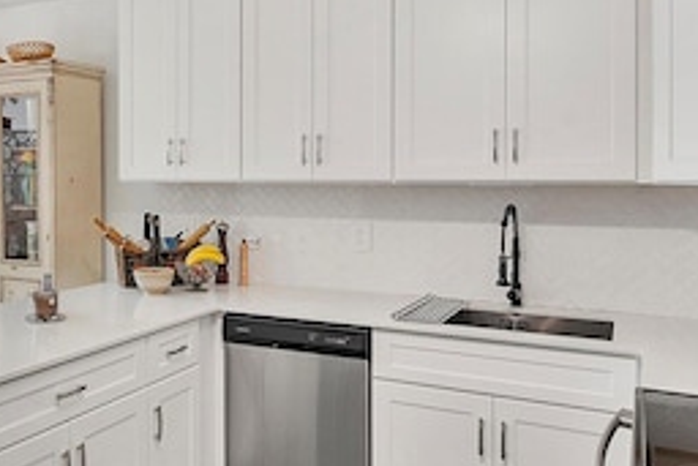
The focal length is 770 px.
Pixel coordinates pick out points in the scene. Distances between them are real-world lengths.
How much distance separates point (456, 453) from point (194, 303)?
115 cm

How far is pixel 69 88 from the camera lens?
12.6 ft

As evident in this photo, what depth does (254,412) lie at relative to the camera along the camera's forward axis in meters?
3.06

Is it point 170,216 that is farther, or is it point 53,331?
point 170,216

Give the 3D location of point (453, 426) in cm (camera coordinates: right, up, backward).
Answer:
(33, -66, -281)

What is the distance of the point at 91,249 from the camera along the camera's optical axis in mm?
4039

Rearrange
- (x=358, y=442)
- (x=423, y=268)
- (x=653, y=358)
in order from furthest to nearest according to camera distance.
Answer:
(x=423, y=268), (x=358, y=442), (x=653, y=358)

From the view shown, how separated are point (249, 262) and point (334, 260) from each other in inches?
17.3

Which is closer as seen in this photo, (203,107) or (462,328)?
(462,328)

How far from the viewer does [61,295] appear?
3323mm

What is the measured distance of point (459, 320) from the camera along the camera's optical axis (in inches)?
123

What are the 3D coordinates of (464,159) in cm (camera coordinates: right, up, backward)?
(41, 28, -304)

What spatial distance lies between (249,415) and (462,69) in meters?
1.58

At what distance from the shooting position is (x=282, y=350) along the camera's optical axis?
3015mm

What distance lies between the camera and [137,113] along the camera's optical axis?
357 cm

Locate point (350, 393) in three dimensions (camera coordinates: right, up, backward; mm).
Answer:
(-21, -589, -2918)

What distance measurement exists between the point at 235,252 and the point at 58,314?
119 cm

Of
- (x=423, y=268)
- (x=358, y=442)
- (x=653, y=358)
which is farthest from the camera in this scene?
(x=423, y=268)

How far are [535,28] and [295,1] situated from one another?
3.20 feet

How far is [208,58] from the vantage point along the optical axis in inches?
134

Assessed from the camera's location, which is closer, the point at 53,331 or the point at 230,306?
the point at 53,331

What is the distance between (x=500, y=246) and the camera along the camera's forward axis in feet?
10.9

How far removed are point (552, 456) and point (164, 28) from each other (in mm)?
2384
